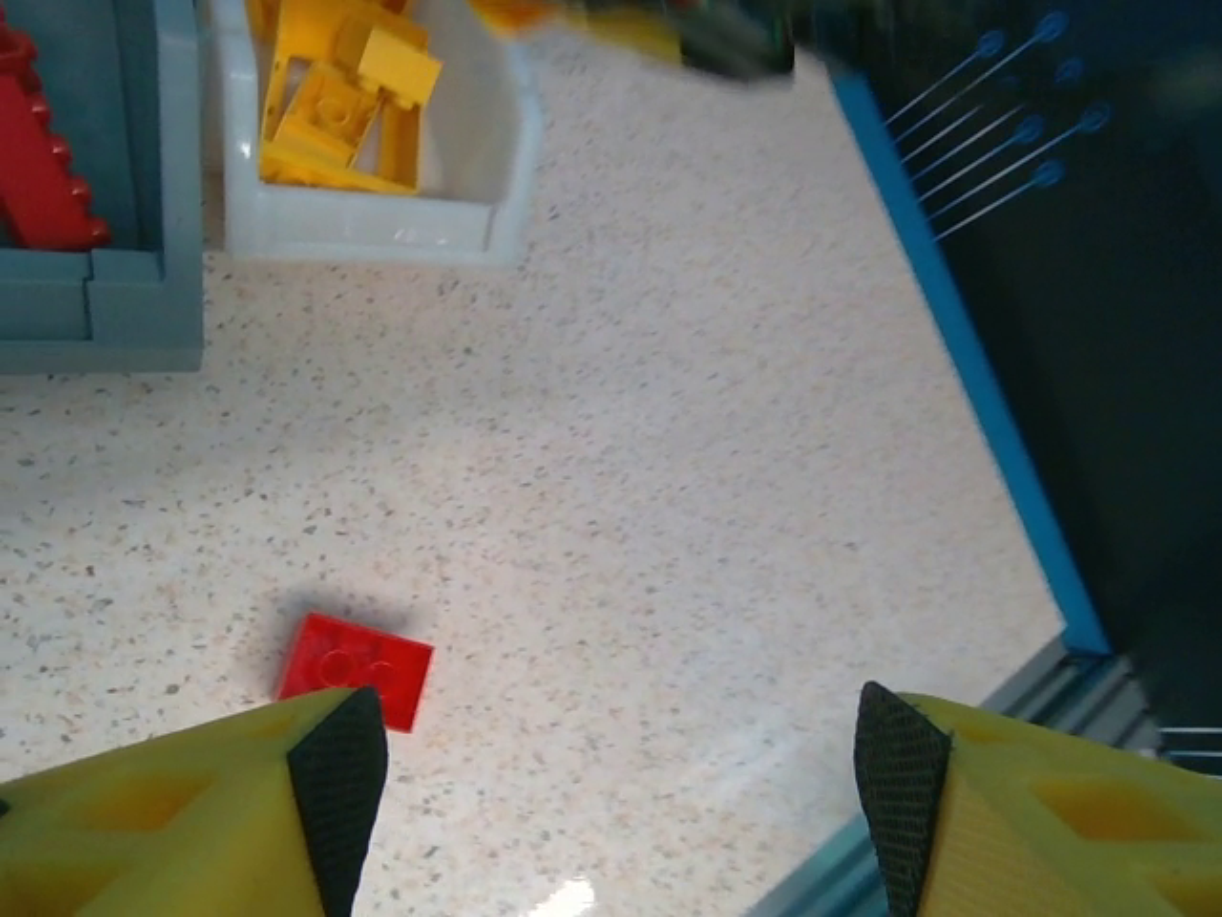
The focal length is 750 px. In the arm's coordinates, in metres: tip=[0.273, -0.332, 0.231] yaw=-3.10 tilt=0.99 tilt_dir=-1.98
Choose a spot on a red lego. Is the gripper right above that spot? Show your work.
Red lego: pixel (337, 654)
Spot straight below the gripper: (288, 738)
Offset right in the image ≈ 0.007 m
Offset up in the image ≈ 0.029 m
Image right, in the arm's axes = (cos(yaw), sin(yaw)) = (cos(-3.10), sin(-3.10)) = (-0.999, -0.042)
Image up, in the arm's axes = (-sin(yaw), cos(yaw)) = (0.042, -0.999)
Move = offset right × image right + offset up × image up = 0.007 × (-0.999, -0.042) + 0.029 × (0.042, -0.999) = (-0.006, -0.029) m
New position = tip + move = (0.273, -0.332) + (-0.006, -0.029) = (0.267, -0.361) m
Distance to move = √((-0.006)² + (-0.029)²) = 0.030 m
Lined up (within 0.02 m)? 0.030 ≥ 0.02, so no
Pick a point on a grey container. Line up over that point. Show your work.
Grey container: pixel (117, 306)
Spot straight below the gripper: (288, 738)
Offset right in the image ≈ -0.079 m
Offset up in the image ≈ 0.120 m
Image right, in the arm's axes = (cos(yaw), sin(yaw)) = (cos(-3.10), sin(-3.10)) = (-0.999, -0.042)
Image up, in the arm's axes = (-sin(yaw), cos(yaw)) = (0.042, -0.999)
Move = offset right × image right + offset up × image up = -0.079 × (-0.999, -0.042) + 0.120 × (0.042, -0.999) = (0.084, -0.117) m
New position = tip + move = (0.273, -0.332) + (0.084, -0.117) = (0.357, -0.449) m
Distance to move = √(0.084² + (-0.117)²) = 0.144 m
Lined up before the move (within 0.02 m)? 0.144 ≥ 0.02, so no
